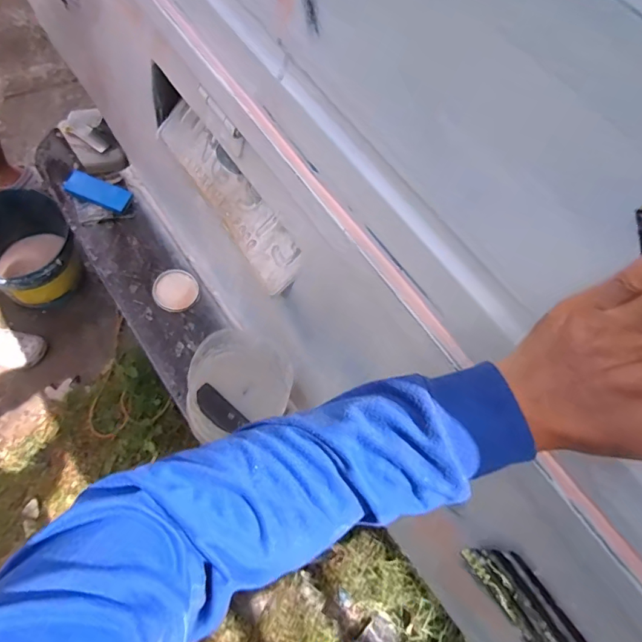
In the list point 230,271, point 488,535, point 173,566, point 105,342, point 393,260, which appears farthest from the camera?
point 105,342

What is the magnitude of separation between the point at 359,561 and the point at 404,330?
3.780 ft

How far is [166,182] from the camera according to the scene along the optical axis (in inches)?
41.37

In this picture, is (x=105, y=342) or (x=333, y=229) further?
(x=105, y=342)

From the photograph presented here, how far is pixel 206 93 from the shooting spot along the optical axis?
56.7 cm

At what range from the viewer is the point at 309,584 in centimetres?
137.0

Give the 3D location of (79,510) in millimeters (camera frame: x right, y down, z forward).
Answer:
(-158, 122, 302)

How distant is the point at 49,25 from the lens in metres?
1.007

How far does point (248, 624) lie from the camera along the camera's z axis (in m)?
1.311

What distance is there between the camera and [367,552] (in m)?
1.428

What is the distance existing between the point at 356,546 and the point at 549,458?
113.2 centimetres

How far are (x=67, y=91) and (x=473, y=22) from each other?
2.237 meters

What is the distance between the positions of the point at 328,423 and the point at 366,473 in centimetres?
3.9

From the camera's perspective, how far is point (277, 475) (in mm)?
320

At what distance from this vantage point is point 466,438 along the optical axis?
31.4 cm

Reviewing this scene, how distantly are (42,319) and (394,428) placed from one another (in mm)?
1672

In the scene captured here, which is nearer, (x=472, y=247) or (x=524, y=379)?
(x=524, y=379)

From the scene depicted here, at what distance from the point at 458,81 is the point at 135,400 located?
1413 mm

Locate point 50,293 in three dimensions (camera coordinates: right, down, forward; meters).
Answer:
(-0.868, -0.090, 1.429)

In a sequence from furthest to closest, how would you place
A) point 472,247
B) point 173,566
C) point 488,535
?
point 488,535
point 472,247
point 173,566

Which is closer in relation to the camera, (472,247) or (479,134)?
(479,134)

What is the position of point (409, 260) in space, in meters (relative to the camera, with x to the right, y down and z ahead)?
(0.082, -0.060, 0.471)

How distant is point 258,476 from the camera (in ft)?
1.045
